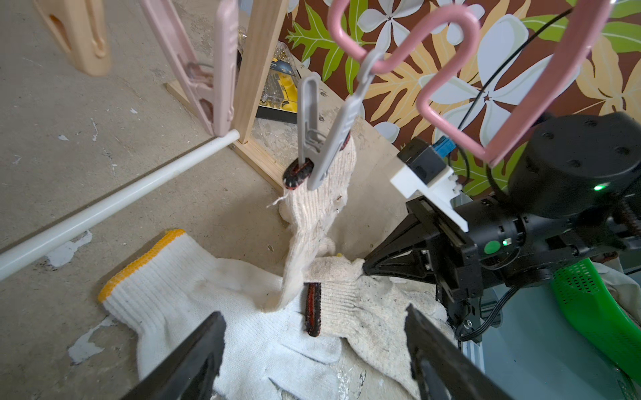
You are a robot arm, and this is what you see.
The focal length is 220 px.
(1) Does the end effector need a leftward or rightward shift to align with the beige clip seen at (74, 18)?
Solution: Left.
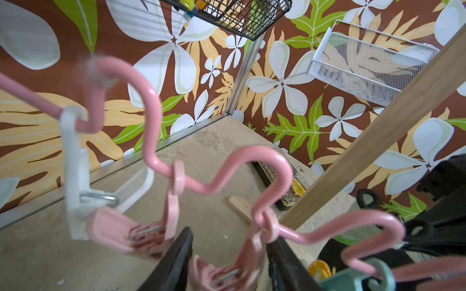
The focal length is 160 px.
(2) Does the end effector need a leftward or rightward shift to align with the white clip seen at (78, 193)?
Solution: Left.
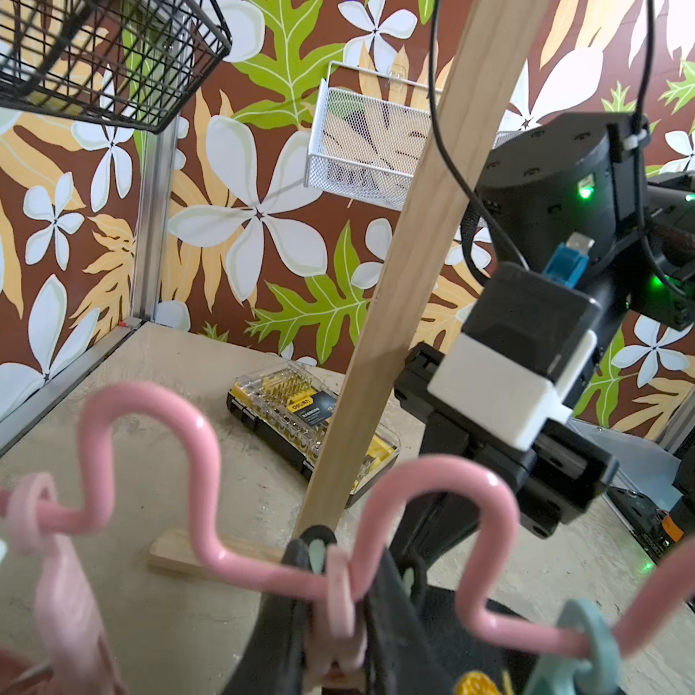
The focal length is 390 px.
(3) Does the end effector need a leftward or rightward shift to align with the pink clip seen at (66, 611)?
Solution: Left.
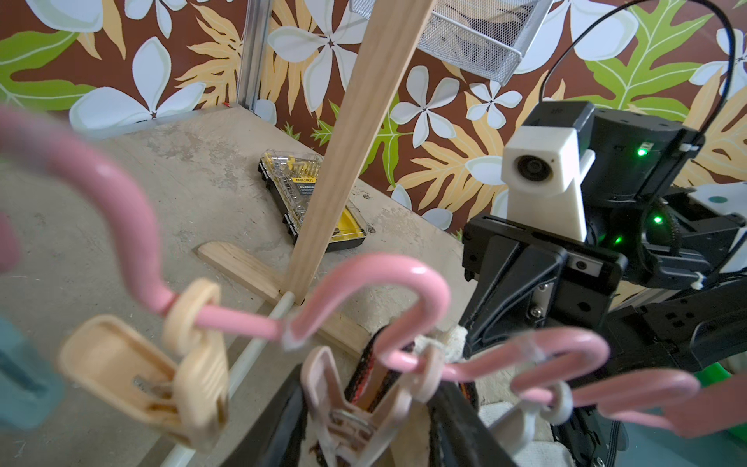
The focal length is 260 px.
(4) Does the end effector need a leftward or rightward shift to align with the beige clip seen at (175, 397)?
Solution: Left.
